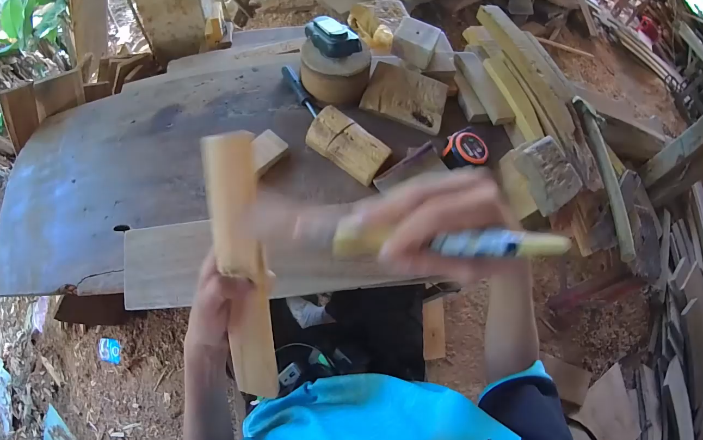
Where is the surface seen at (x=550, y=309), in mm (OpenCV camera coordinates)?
(839, 355, 1179)

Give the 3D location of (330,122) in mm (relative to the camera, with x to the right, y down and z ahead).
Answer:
(-25, -125, 419)

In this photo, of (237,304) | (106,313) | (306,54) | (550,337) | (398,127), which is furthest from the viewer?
(550,337)

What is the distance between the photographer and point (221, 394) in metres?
0.29

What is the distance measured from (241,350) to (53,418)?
1.88 meters

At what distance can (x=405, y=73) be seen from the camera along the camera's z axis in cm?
47.1

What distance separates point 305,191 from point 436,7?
1.84 m

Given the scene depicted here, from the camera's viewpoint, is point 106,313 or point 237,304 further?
point 106,313

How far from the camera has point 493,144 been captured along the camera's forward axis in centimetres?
49.9

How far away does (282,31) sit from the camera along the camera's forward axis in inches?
26.97

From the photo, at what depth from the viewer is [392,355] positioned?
48.5cm

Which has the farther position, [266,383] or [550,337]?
[550,337]

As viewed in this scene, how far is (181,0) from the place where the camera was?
0.54 metres

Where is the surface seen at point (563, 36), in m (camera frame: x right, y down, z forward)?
(1.745, -1.408, 1.960)

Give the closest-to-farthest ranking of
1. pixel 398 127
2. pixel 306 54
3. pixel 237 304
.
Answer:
pixel 237 304 → pixel 306 54 → pixel 398 127

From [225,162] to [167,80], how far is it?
382 millimetres

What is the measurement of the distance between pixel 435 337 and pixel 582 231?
76.8 centimetres

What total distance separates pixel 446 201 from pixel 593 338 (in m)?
1.53

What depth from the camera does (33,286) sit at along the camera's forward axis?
0.33 m

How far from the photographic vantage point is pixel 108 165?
0.41m

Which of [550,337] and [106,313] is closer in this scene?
[106,313]

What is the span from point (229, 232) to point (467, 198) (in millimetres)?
175

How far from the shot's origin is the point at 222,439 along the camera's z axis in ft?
0.98
